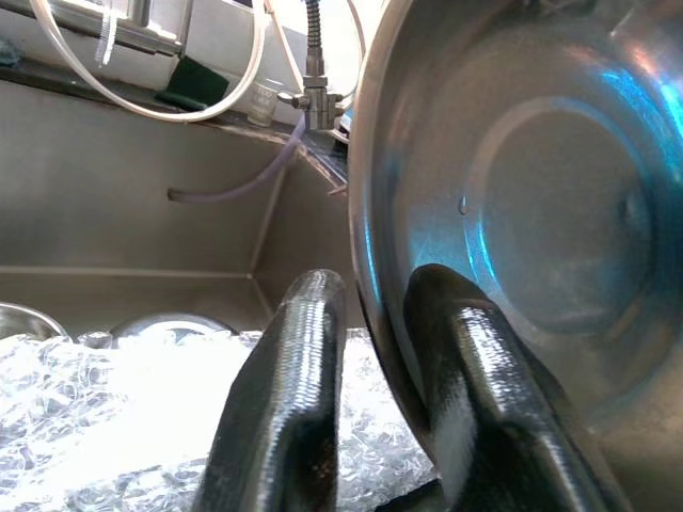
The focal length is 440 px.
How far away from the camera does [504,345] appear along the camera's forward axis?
66mm

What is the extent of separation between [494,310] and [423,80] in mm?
72

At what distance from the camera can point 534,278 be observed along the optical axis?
14.6cm

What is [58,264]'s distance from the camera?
531mm

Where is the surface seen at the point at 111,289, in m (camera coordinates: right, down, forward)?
(-0.298, 0.043, 0.541)

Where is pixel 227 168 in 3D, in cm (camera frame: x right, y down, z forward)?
(-15.6, -11.6, 56.6)

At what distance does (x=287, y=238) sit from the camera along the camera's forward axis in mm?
582

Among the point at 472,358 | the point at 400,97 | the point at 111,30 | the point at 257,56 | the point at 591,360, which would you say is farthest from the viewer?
the point at 257,56

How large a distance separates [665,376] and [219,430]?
0.163 meters

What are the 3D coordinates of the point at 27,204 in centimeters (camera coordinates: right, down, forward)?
(-36.0, -5.8, 48.0)

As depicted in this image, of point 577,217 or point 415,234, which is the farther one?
point 577,217

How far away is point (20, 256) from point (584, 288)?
1.937 ft

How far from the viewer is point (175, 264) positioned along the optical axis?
1.991ft

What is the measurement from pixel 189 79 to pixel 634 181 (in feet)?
1.675

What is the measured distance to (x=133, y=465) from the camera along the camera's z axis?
0.350ft

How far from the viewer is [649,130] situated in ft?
0.549

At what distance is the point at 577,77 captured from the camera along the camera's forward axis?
15.5 centimetres

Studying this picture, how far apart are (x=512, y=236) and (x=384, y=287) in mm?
74

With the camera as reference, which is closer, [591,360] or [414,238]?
[414,238]

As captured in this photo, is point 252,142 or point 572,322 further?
point 252,142

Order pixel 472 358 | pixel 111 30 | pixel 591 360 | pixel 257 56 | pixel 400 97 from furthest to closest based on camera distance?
pixel 257 56, pixel 111 30, pixel 591 360, pixel 400 97, pixel 472 358

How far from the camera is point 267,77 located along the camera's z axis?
0.570m

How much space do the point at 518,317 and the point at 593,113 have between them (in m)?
0.086
